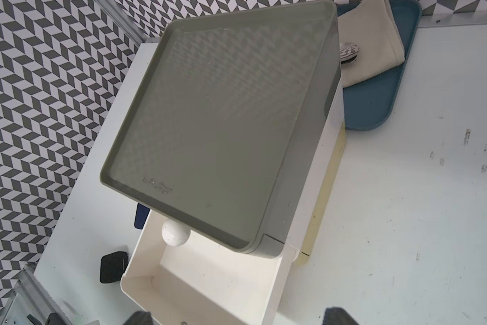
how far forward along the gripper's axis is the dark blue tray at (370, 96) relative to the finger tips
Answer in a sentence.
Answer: Along the tool axis, the dark blue tray sits beyond the tool tip by 12.6 inches.
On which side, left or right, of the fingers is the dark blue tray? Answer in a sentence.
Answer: In this image, the dark blue tray sits on the gripper's right.
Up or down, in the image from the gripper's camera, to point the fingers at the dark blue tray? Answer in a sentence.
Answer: In the wrist camera image, pointing straight at the dark blue tray requires the gripper to move up.
